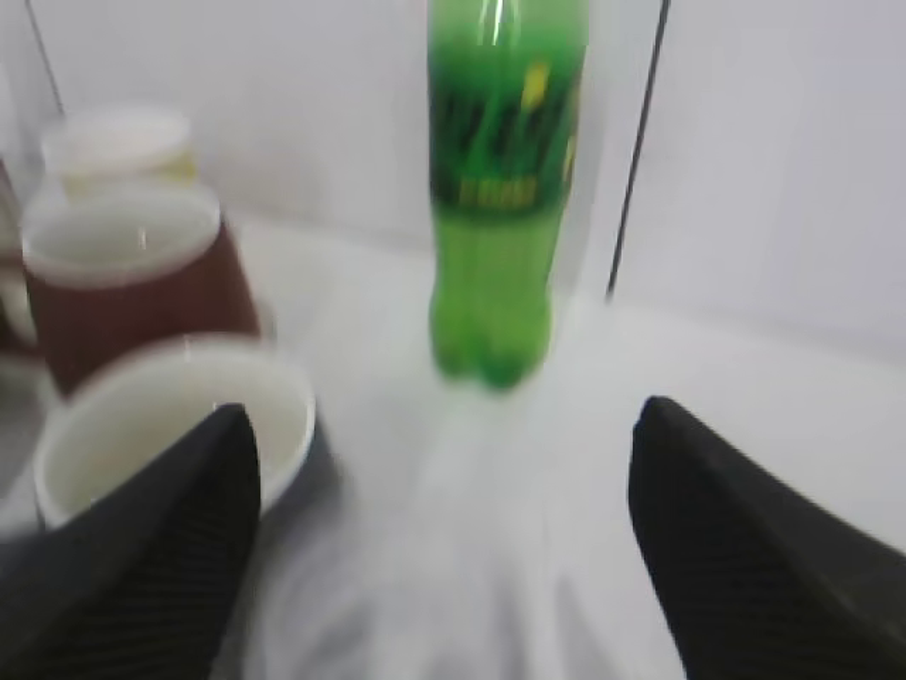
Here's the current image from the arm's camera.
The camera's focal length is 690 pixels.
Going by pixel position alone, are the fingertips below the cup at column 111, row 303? Yes
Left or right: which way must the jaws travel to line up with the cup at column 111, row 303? Left
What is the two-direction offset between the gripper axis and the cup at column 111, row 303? Left: 123 millimeters, down: 31 millimeters
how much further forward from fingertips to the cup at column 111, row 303 142 millimeters
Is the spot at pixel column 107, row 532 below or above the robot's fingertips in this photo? Below
